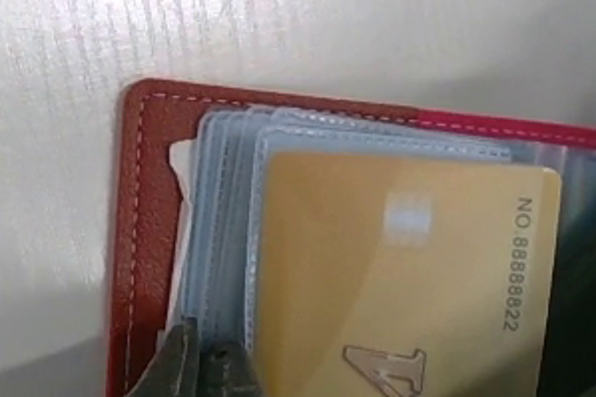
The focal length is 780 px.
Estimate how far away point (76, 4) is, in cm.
13.7
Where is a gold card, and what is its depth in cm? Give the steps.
Pixel: (401, 266)
Endpoints: (258, 313), (542, 335)
Span in the image = √((542 - 258)² + (335 - 313)²) = 285 px
True span ≈ 5.2 cm
Depth = focal length × true span / span in the image = 780 × 5.2 / 285 = 14.2 cm
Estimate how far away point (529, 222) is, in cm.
13.7
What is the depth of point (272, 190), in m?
0.14
